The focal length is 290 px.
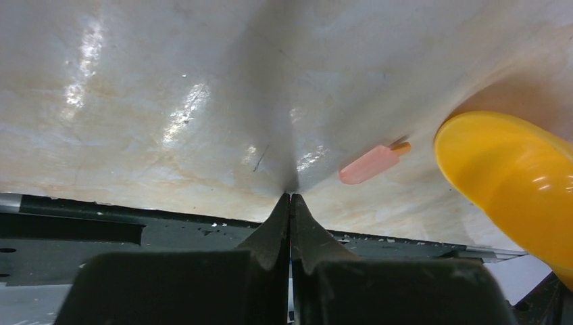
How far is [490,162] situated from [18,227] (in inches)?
8.03

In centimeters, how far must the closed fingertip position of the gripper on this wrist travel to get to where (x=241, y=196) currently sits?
2.6

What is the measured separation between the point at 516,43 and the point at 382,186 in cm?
9.3

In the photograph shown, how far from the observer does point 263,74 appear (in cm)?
7.8

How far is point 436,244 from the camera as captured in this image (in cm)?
35.0

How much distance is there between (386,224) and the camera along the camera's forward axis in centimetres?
23.2

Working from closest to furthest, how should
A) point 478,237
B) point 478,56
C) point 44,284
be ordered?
point 478,56 → point 44,284 → point 478,237

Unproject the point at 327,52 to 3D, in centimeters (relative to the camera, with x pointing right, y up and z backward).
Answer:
(0.9, 2.8, -7.6)

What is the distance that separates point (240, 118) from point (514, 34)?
0.270 feet

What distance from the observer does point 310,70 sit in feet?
0.262

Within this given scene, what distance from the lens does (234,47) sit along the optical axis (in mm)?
69

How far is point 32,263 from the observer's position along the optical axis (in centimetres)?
14.7

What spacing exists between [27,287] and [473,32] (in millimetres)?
261

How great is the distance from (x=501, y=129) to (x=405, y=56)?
0.062m

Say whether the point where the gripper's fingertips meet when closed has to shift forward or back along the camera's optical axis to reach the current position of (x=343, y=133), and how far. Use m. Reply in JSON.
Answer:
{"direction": "back", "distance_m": 0.040}

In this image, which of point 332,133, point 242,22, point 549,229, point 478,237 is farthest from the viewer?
point 478,237

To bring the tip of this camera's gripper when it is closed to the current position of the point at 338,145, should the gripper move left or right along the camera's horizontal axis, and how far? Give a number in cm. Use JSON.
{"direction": "right", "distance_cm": 1.9}

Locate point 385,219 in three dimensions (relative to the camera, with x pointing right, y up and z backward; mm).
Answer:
(72, -43, -221)

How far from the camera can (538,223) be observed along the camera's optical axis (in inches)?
5.32

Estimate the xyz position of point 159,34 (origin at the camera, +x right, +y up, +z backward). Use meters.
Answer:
(-0.029, 0.028, -0.063)

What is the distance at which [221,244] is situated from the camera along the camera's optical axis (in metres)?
0.195

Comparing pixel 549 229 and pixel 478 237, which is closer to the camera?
pixel 549 229

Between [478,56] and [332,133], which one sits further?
[332,133]

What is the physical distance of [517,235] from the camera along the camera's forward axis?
140 mm

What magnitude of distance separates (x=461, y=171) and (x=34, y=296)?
10.84 inches

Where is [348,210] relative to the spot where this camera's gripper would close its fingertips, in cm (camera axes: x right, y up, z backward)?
(3.7, -1.1, -3.8)

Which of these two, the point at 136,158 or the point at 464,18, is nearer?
the point at 464,18
